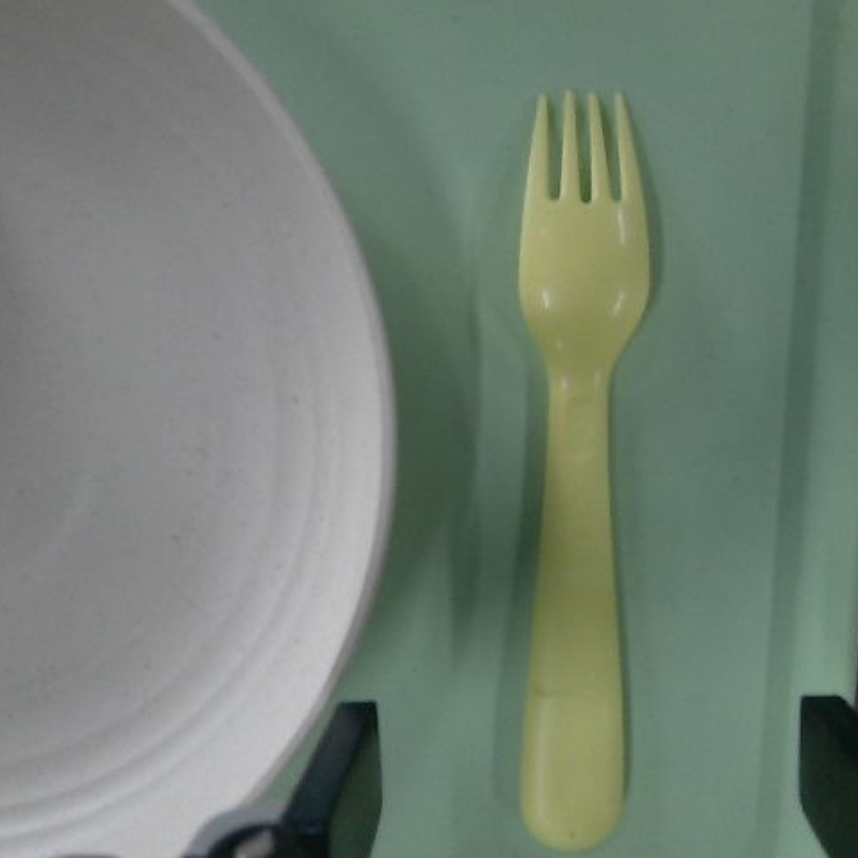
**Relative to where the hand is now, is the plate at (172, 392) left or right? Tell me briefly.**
My answer: left.

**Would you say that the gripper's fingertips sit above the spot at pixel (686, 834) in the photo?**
Yes.

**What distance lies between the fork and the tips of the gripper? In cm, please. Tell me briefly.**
9.1 cm, roughly.

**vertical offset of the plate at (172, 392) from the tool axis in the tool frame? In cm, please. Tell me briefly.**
The gripper should go 6.5 cm up.

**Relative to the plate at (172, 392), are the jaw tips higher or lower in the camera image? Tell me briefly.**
The jaw tips are lower in the camera image.

